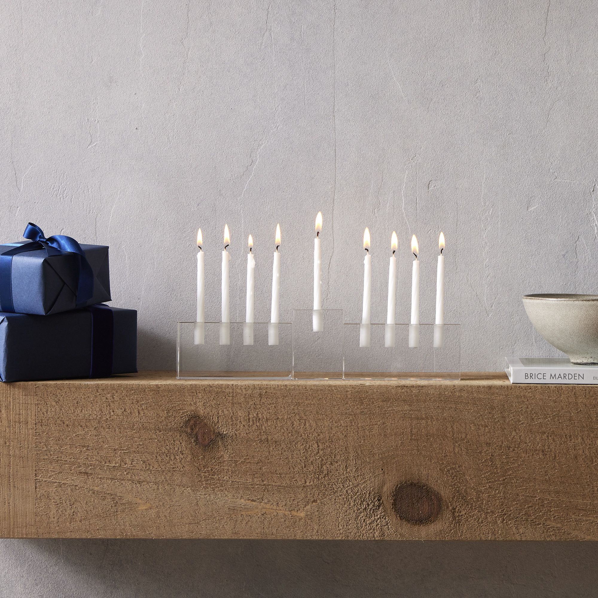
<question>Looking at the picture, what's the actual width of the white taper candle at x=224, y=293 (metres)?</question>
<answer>About 0.009 metres.</answer>
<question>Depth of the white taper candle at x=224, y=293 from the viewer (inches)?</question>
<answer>About 34.6 inches.</answer>
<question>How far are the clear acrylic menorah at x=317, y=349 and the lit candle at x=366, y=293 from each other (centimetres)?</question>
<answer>About 7.9 centimetres.</answer>
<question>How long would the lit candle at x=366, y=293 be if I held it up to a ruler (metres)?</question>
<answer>About 0.124 metres.</answer>
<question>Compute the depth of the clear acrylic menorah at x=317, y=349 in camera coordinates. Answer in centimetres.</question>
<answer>About 86.8 centimetres.</answer>
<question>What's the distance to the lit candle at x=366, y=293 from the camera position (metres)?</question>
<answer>About 0.879 metres.</answer>
